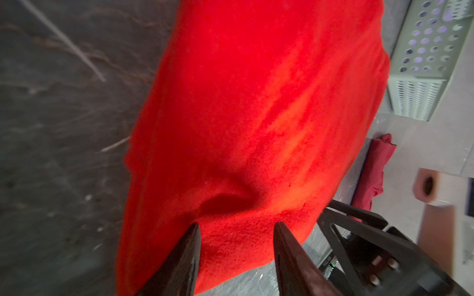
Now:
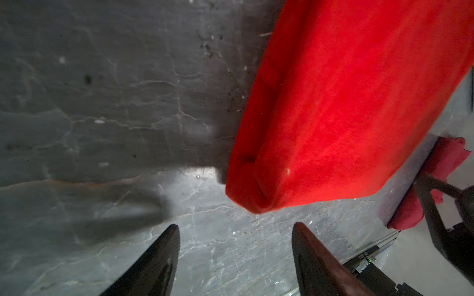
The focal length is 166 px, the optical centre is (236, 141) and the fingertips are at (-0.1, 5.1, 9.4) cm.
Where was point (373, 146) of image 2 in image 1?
[302, 198]
